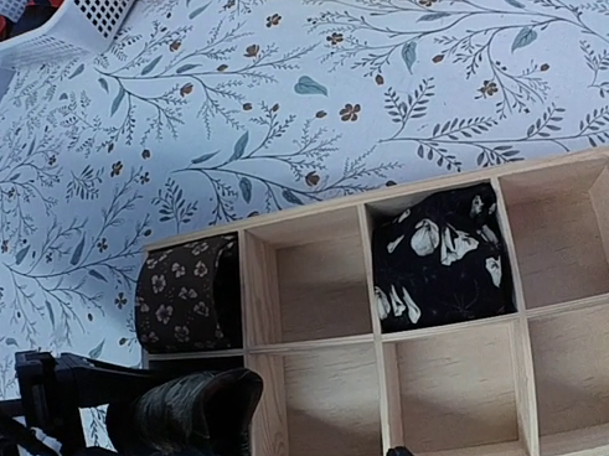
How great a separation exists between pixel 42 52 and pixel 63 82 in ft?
0.175

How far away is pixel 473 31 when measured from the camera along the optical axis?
0.301 metres

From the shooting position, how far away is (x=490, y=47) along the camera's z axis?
0.956ft

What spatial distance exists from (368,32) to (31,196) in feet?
1.378

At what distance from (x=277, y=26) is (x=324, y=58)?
7.1cm

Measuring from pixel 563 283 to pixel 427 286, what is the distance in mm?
103

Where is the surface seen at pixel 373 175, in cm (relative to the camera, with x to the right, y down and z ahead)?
(4.9, -3.7, 29.5)

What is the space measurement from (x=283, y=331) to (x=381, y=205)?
4.38 inches

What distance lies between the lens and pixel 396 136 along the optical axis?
29.8 cm

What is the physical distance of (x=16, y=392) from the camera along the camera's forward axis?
36.2cm

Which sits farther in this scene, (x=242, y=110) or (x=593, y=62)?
(x=242, y=110)

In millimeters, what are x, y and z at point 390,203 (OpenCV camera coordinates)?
(47, -13, 229)

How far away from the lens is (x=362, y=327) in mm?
263

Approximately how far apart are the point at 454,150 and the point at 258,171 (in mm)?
149

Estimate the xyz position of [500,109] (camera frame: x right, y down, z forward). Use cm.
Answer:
(14.1, -8.6, 27.5)

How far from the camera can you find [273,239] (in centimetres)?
27.7

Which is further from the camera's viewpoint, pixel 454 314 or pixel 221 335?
pixel 221 335

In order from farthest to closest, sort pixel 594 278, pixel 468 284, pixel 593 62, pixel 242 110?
pixel 242 110 > pixel 593 62 > pixel 594 278 > pixel 468 284

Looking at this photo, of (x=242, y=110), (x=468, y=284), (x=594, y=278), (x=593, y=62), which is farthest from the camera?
(x=242, y=110)

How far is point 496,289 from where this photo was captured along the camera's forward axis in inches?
7.57

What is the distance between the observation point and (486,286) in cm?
19.4

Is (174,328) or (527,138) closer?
(174,328)

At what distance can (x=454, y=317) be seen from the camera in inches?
7.87
